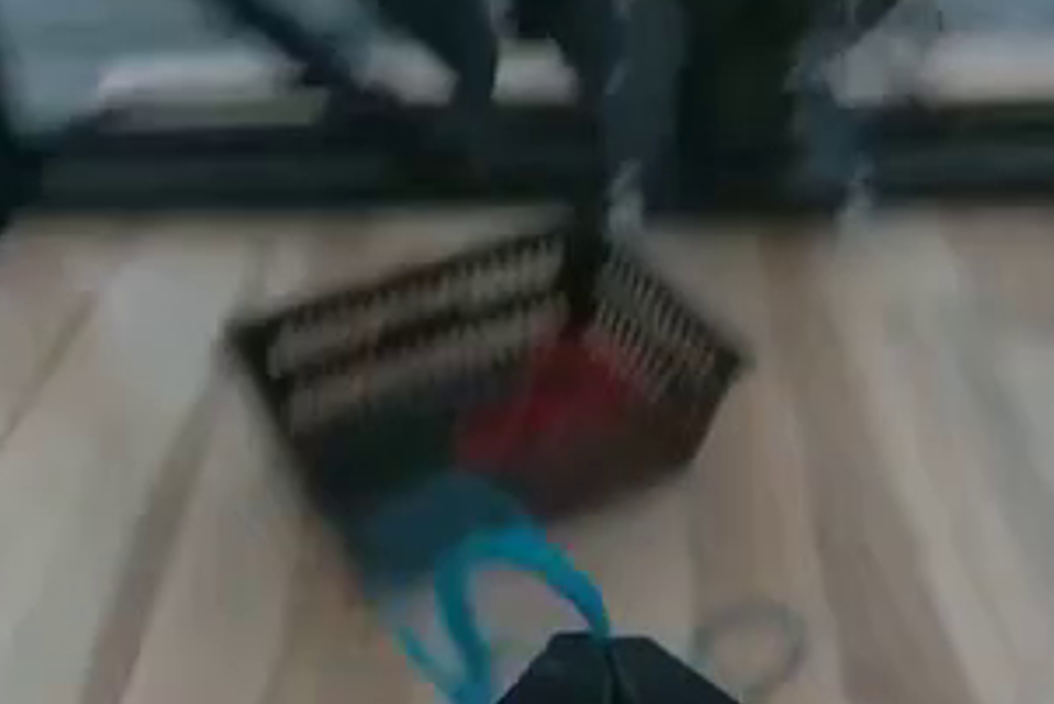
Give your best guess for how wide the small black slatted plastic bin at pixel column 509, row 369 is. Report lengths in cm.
15.4 centimeters

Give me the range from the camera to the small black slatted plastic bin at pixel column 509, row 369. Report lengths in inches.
17.8 inches

